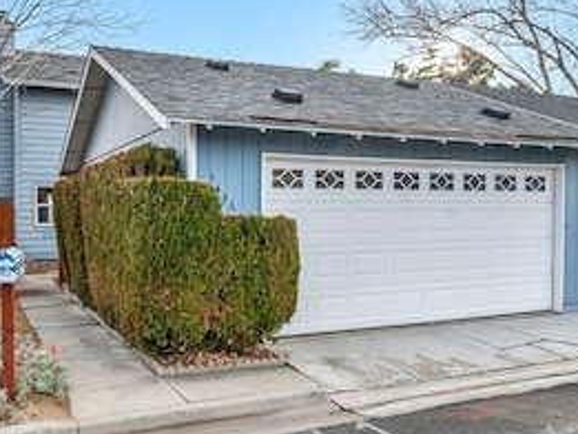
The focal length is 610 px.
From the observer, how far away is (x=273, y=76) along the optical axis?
981cm

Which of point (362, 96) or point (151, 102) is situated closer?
point (151, 102)

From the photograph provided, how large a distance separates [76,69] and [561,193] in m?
11.9

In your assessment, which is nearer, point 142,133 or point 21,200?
point 142,133

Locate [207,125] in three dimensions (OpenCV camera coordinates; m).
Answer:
(-0.93, -1.01, 6.56)

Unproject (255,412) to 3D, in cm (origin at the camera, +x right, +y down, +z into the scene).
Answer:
(-31, 165, 512)

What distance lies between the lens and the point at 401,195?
26.9 ft

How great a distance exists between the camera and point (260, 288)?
619 centimetres

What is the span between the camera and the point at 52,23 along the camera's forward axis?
9.24 metres

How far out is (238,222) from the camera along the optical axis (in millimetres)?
6041

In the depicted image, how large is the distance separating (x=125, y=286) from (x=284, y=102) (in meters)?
3.23

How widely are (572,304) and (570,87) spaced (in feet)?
51.4

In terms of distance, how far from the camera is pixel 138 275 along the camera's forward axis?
5757 millimetres

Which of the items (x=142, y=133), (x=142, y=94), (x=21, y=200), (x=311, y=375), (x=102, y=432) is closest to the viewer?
(x=102, y=432)

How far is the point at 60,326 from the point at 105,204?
2238 millimetres

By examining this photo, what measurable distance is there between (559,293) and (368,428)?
5.78 metres

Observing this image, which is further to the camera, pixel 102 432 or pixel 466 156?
pixel 466 156

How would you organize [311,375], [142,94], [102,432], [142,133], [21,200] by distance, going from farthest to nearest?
1. [21,200]
2. [142,133]
3. [142,94]
4. [311,375]
5. [102,432]

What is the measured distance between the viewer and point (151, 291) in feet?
18.9

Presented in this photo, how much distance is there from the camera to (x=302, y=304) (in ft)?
24.6

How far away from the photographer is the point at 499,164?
29.5 ft

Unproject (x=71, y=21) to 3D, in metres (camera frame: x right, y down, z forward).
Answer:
(-3.51, -3.14, 9.34)

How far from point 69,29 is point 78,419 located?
6.94 meters
